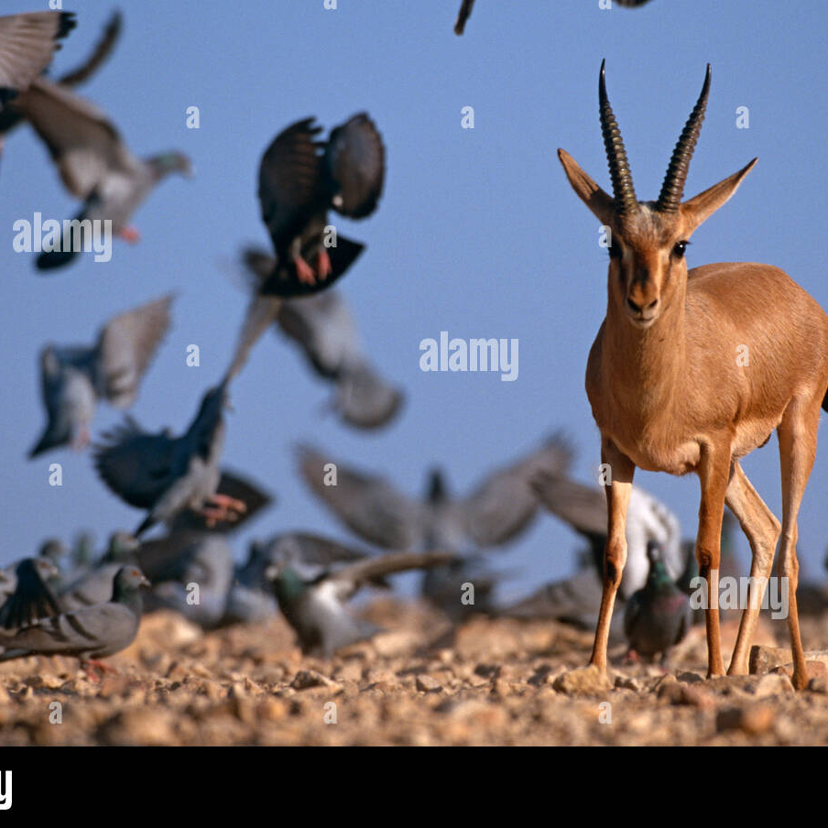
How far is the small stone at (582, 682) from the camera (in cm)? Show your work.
Edges: (552, 685), (613, 685)
Real span ≈ 31.3 cm
Span in the image = 613 − 552 = 61 px
Focal length ≈ 1280 px
Distance from the camera = focal length × real span ÷ span in the image = 1280 × 31.3 ÷ 61 = 656.8 cm
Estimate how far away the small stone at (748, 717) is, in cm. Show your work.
Edges: (715, 719), (775, 719)
Real span ≈ 24.4 cm
Span in the image = 775 − 715 = 60 px
Distance from the camera = focal length × real span ÷ span in the image = 1280 × 24.4 ÷ 60 = 520.5 cm
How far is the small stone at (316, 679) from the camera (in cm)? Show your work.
Edges: (290, 685), (336, 682)
Real span ≈ 25.3 cm
Span in the image = √((336 − 290)² + (685 − 682)²) = 46 px
Distance from the camera = focal length × real span ÷ span in the image = 1280 × 25.3 ÷ 46 = 704.0 cm
